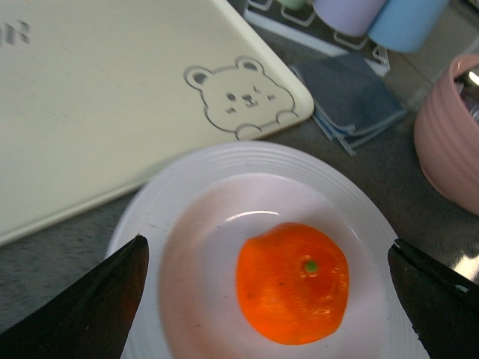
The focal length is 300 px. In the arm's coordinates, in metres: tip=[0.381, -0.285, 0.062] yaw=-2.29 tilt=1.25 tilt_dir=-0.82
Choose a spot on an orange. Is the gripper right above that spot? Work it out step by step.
Orange: at (292, 269)
Spot straight below the gripper: (196, 328)
Gap right in the picture ≈ 0.043 m
Gap up in the picture ≈ 0.024 m
Picture right, in the arm's axes = (cos(yaw), sin(yaw)) = (cos(-2.29), sin(-2.29)) = (-0.659, -0.752)
Picture up, in the arm's axes = (-sin(yaw), cos(yaw)) = (0.752, -0.659)
Move = gap right * picture right + gap up * picture up = 0.043 * (-0.659, -0.752) + 0.024 * (0.752, -0.659) = (-0.010, -0.048) m
Goal = tip + move = (0.381, -0.285) + (-0.010, -0.048) = (0.371, -0.333) m
Length of the move = sqrt((-0.010)^2 + (-0.048)^2) = 0.049 m
Lined up (within 0.02 m)? 0.049 >= 0.02, so no
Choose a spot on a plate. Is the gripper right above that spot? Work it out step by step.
Plate: at (223, 194)
Spot straight below the gripper: (196, 328)
Gap right in the picture ≈ 0.006 m
Gap up in the picture ≈ 0.087 m
Picture right, in the arm's axes = (cos(yaw), sin(yaw)) = (cos(-2.29), sin(-2.29)) = (-0.659, -0.752)
Picture up, in the arm's axes = (-sin(yaw), cos(yaw)) = (0.752, -0.659)
Move = gap right * picture right + gap up * picture up = 0.006 * (-0.659, -0.752) + 0.087 * (0.752, -0.659) = (0.061, -0.062) m
Goal = tip + move = (0.381, -0.285) + (0.061, -0.062) = (0.442, -0.347) m
Length of the move = sqrt(0.061^2 + (-0.062)^2) = 0.087 m
Lined up (within 0.02 m)? 0.087 >= 0.02, so no
